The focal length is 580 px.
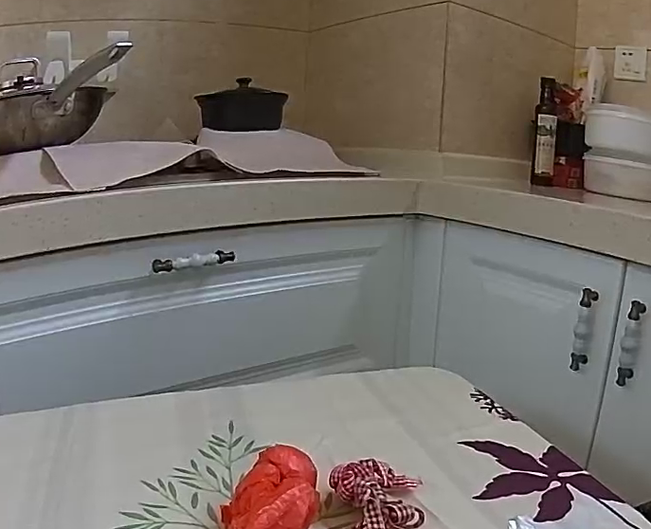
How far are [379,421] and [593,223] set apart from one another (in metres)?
0.43

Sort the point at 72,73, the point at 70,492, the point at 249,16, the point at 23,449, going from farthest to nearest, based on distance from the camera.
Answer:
the point at 249,16, the point at 72,73, the point at 23,449, the point at 70,492

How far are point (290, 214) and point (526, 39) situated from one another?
729 millimetres

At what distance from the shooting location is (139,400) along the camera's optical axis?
0.52m

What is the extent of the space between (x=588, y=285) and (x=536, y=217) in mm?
122

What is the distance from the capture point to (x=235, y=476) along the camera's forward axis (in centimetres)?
39.4

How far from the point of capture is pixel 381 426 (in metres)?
0.47

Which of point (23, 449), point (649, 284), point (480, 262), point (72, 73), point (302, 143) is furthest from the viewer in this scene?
point (302, 143)

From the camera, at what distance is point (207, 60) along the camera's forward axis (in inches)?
51.37

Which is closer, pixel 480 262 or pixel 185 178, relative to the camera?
pixel 185 178

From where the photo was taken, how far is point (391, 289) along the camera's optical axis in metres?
1.01

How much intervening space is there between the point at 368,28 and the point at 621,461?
102.6 centimetres

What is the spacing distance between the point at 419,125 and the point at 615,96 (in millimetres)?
505

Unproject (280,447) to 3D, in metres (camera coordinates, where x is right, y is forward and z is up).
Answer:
(-0.029, 0.351, -0.114)

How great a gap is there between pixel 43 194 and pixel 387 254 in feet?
1.84

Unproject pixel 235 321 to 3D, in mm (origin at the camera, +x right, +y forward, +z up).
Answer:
(-132, 844, -81)

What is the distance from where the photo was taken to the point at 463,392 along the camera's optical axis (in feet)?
1.77

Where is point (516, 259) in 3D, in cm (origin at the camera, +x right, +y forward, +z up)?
(28.4, 84.2, 1.4)

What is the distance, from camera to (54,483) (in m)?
0.38

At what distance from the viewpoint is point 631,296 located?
2.261 ft

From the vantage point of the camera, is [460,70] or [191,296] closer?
[191,296]

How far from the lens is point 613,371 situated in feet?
2.34

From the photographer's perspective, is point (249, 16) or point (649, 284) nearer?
point (649, 284)
